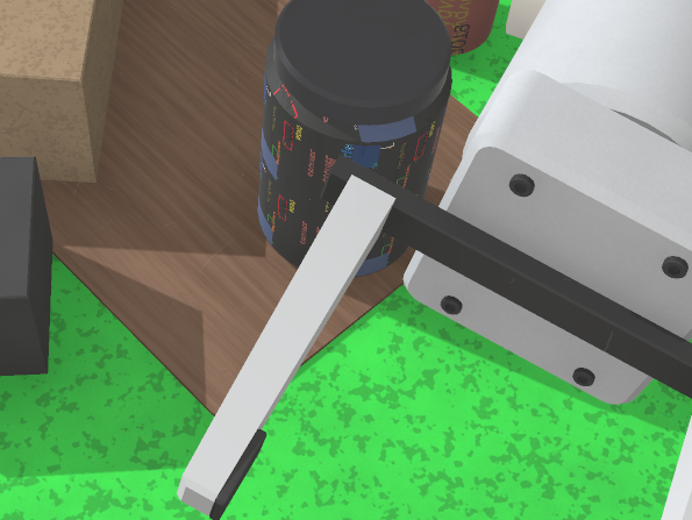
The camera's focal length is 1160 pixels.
Looking through the camera, the jar at (349, 101) is about 47 centimetres away.
Along the camera's viewing axis, the spot at pixel (422, 196) is 56 centimetres out.
Going straight from the jar at (349, 101) to the spot at pixel (378, 268) covers 12 centimetres.
distance from the spot at pixel (422, 196) to the spot at pixel (634, 144) is roughly 32 centimetres
